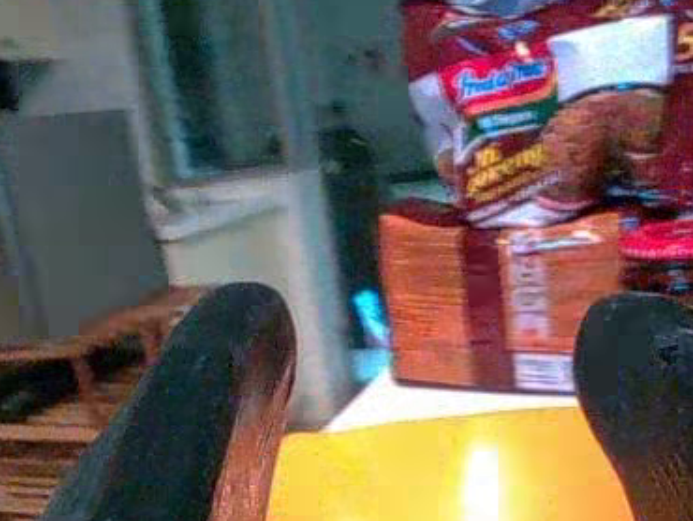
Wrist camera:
Prompt: Is the large snack bag seen at (x=577, y=60) nearer than 20 cm to the camera or not?
Response: nope

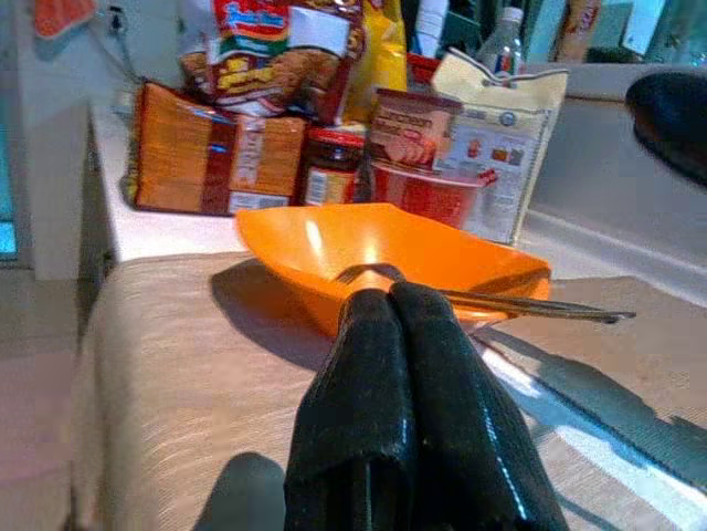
Prompt: Is the orange-brown box seen at (x=211, y=162) nearer than 19 cm to the camera or not?
Response: nope

